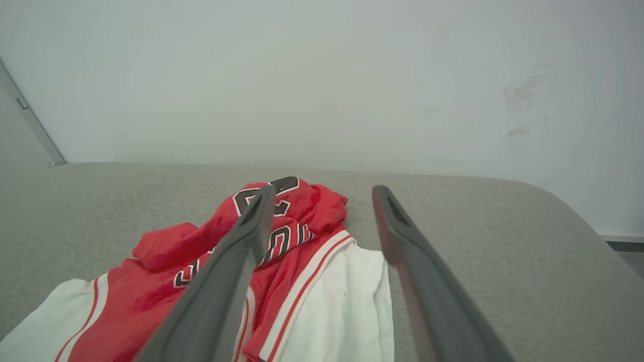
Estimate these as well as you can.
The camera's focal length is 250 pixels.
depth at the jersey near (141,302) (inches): 9.0
